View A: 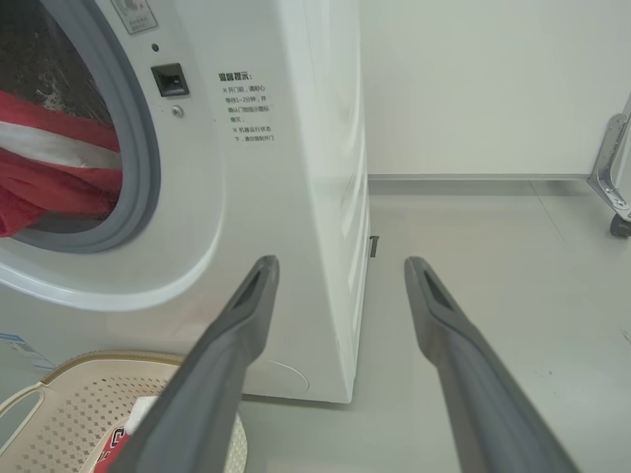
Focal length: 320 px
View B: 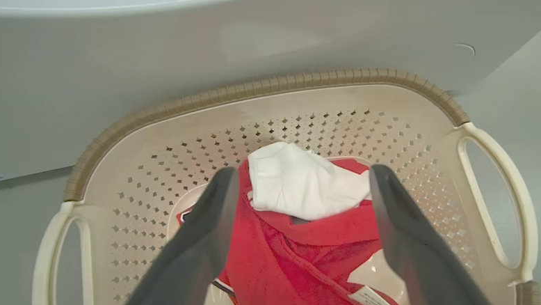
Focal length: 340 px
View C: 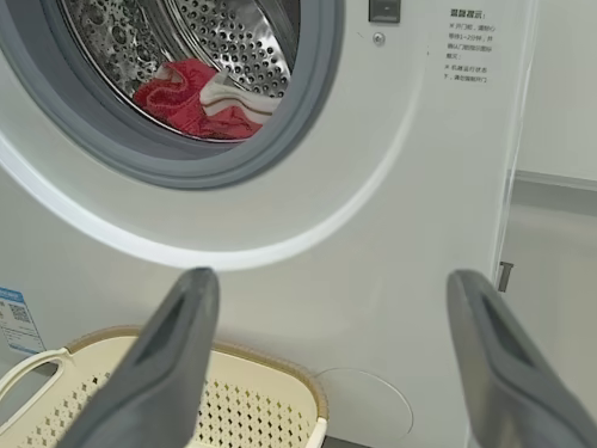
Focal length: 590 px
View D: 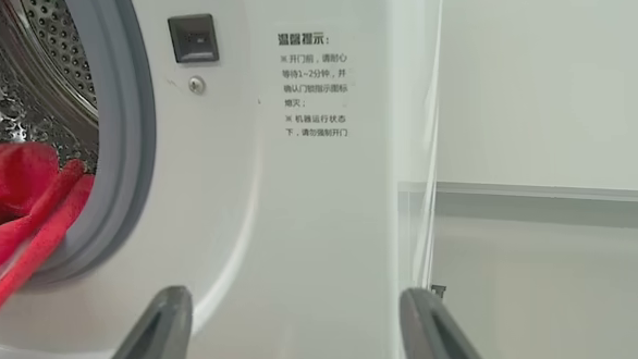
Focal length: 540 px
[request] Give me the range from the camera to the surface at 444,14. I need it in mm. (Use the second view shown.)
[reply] The z-distance from the camera to the surface at 444,14 is 195 mm.
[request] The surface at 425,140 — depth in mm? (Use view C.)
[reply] From the lens, the surface at 425,140 is about 404 mm away.
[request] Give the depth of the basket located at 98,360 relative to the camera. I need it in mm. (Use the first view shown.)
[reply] The basket located at 98,360 has a depth from the camera of 424 mm.
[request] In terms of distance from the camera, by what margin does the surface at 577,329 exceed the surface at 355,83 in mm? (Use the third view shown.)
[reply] With the surface at 355,83 set to zero depth, the surface at 577,329 sits at 348 mm.
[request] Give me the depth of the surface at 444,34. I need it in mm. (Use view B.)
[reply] Looking through the camera, the surface at 444,34 is about 221 mm away.
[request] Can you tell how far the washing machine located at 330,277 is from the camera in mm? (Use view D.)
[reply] The distance from the camera to the washing machine located at 330,277 is 276 mm.
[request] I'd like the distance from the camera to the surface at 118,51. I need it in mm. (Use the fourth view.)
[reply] Seen from the camera, the surface at 118,51 lies at a depth of 265 mm.
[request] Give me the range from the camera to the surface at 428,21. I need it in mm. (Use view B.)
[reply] The estimated depth of the surface at 428,21 from the camera is 200 mm.
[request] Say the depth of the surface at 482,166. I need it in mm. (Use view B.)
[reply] The distance from the camera to the surface at 482,166 is 388 mm.
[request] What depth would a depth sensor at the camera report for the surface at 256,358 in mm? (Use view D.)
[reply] From the lens, the surface at 256,358 is about 314 mm away.
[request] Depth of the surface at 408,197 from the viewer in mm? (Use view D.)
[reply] The surface at 408,197 is at a depth of 293 mm.
